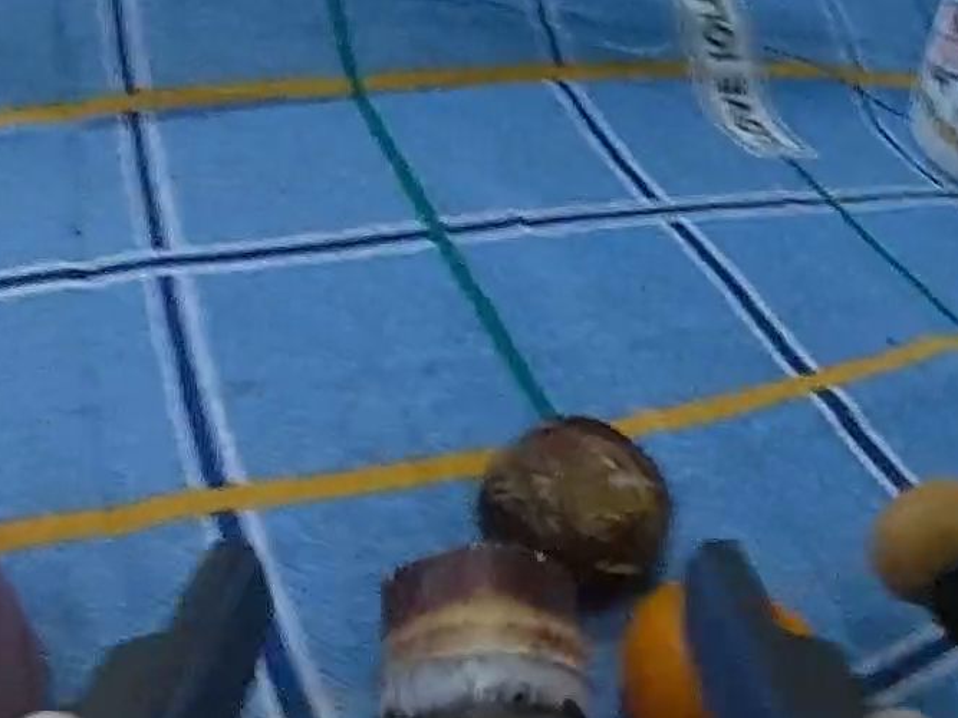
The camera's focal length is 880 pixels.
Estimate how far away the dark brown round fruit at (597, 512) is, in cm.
17.3
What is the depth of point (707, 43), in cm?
33.8
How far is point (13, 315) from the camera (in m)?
0.20
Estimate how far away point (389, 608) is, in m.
0.13
